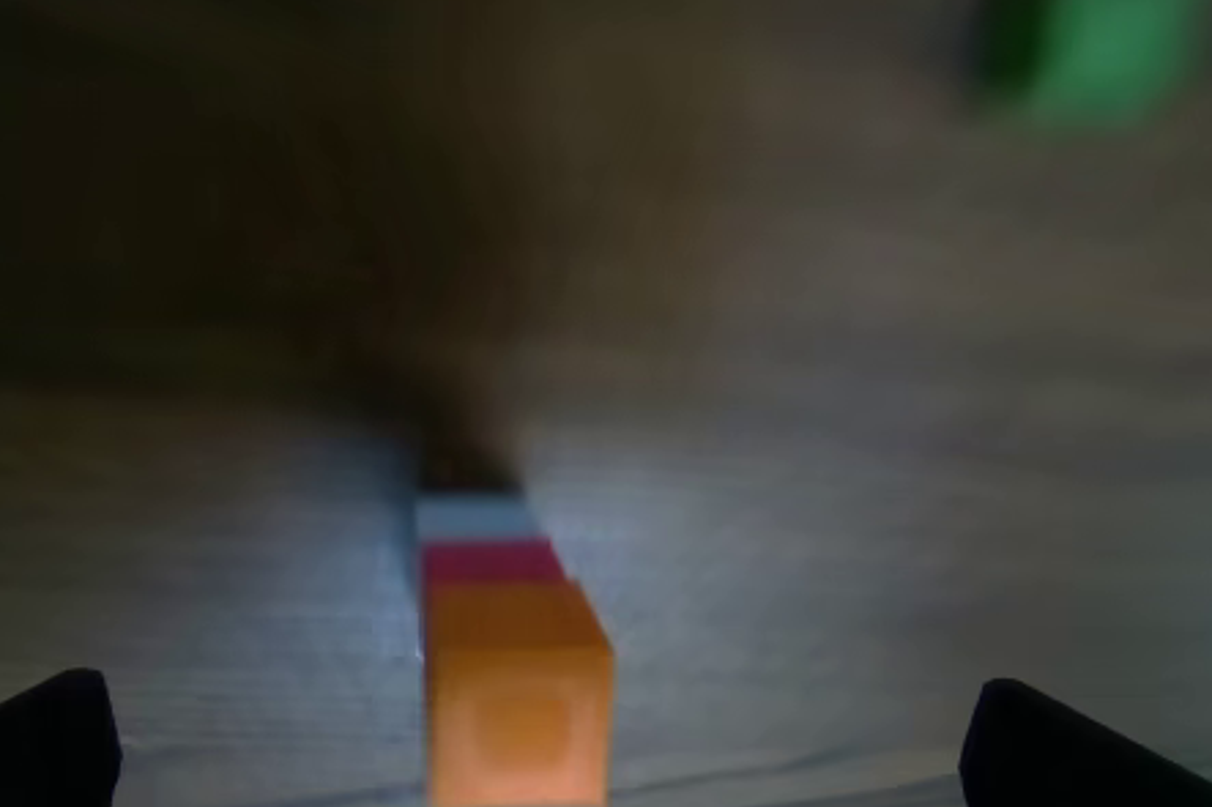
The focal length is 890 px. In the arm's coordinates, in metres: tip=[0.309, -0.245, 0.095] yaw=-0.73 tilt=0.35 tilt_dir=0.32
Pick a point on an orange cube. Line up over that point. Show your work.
Orange cube: pixel (512, 701)
Where the gripper would land: (462, 504)
Error right in the image ≈ 0.002 m
Error up in the image ≈ -0.013 m
Image right, in the arm's axes = (cos(yaw), sin(yaw)) = (cos(-0.73), sin(-0.73)) = (0.745, -0.667)
Image up, in the arm's axes = (-sin(yaw), cos(yaw)) = (0.667, 0.745)
Move = error right × image right + error up × image up = 0.002 × (0.745, -0.667) + (-0.013) × (0.667, 0.745) = (-0.007, -0.011) m
New position = tip + move = (0.309, -0.245) + (-0.007, -0.011) = (0.302, -0.256) m
Distance to move = √((-0.007)² + (-0.011)²) = 0.013 m
Lined up before moving (within 0.02 m)? 0.013 < 0.02, so yes
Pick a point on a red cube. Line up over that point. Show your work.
Red cube: pixel (491, 564)
Where the gripper would land: (462, 504)
Error right in the image ≈ 0.003 m
Error up in the image ≈ -0.005 m
Image right, in the arm's axes = (cos(yaw), sin(yaw)) = (cos(-0.73), sin(-0.73)) = (0.745, -0.667)
Image up, in the arm's axes = (-sin(yaw), cos(yaw)) = (0.667, 0.745)
Move = error right × image right + error up × image up = 0.003 × (0.745, -0.667) + (-0.005) × (0.667, 0.745) = (-0.001, -0.006) m
New position = tip + move = (0.309, -0.245) + (-0.001, -0.006) = (0.308, -0.251) m
Distance to move = √((-0.001)² + (-0.006)²) = 0.006 m
Lined up before moving (within 0.02 m)? 0.006 < 0.02, so yes
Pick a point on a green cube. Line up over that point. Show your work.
Green cube: pixel (1095, 23)
Where the gripper would land: (462, 504)
Error right in the image ≈ 0.127 m
Error up in the image ≈ 0.103 m
Image right, in the arm's axes = (cos(yaw), sin(yaw)) = (cos(-0.73), sin(-0.73)) = (0.745, -0.667)
Image up, in the arm's axes = (-sin(yaw), cos(yaw)) = (0.667, 0.745)
Move = error right × image right + error up × image up = 0.127 × (0.745, -0.667) + 0.103 × (0.667, 0.745) = (0.163, -0.008) m
New position = tip + move = (0.309, -0.245) + (0.163, -0.008) = (0.472, -0.253) m
Distance to move = √(0.163² + (-0.008)²) = 0.163 m
Lined up before moving (within 0.02 m)? 0.163 ≥ 0.02, so no
